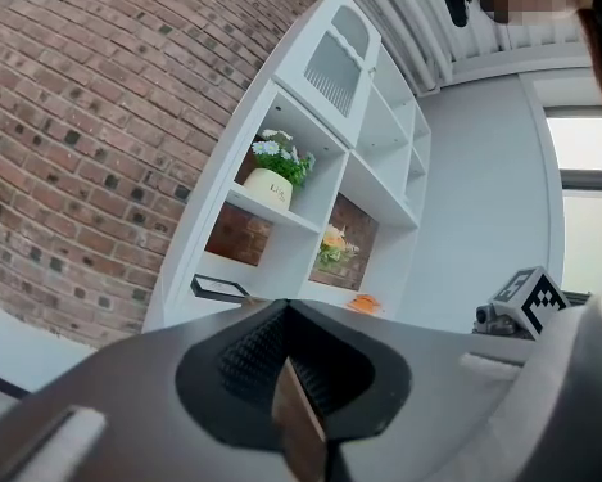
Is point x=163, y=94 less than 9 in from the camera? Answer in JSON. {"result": false}
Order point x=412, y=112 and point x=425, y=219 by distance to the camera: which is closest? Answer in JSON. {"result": "point x=412, y=112"}
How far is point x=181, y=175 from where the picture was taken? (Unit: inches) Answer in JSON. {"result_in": 20.4}
